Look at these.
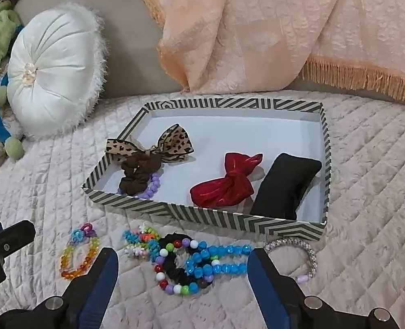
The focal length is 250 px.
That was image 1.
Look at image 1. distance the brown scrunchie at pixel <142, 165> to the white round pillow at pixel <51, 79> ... 382 mm.
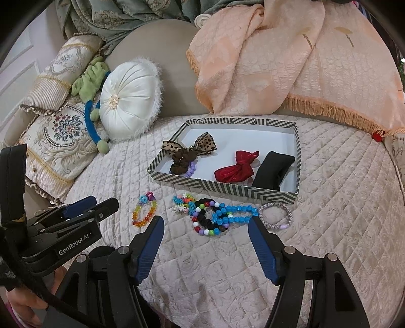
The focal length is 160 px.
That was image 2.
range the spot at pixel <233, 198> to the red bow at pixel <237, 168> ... 62 mm.
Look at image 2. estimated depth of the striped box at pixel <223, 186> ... 282 mm.
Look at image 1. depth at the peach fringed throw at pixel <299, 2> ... 354 mm.
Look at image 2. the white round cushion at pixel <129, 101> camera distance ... 508 mm.
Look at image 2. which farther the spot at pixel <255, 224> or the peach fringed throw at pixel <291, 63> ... The peach fringed throw at pixel <291, 63>.
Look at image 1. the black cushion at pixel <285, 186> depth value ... 264 mm.
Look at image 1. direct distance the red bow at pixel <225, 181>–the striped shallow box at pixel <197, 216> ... 57 mm.
